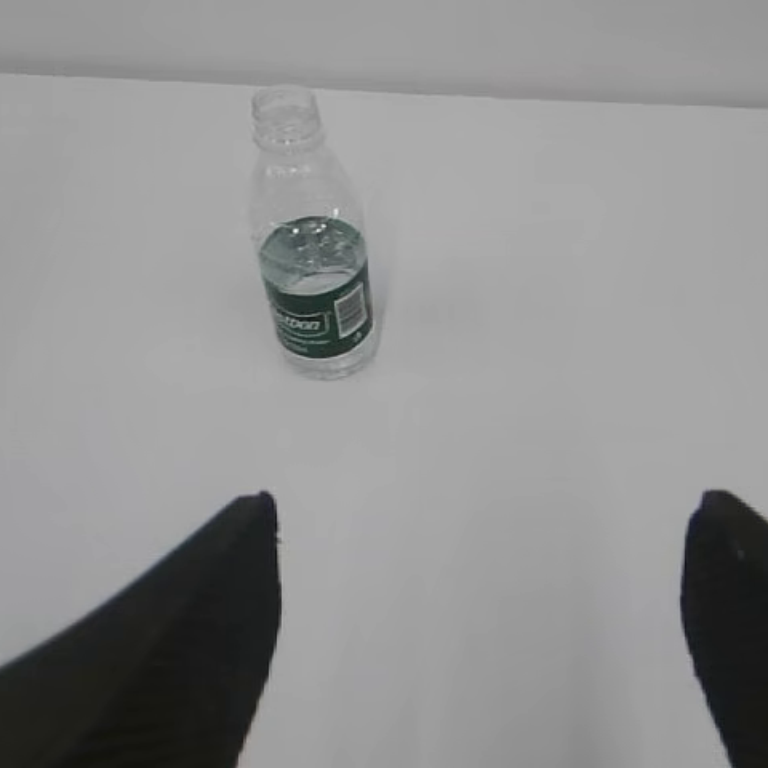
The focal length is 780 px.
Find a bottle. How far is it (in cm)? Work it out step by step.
Position in the image: (306, 208)
Edge pixels: (254, 239), (362, 225)
Size in pixels = sqrt((362 - 254)^2 + (239 - 225)^2) = 109 px
True size: about 5.5 cm
Depth = focal length * true size / size in pixels = 780 * 5.5 / 109 = 39.4 cm
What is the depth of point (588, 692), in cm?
36.3
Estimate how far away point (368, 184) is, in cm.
59.7
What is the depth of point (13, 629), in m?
0.376
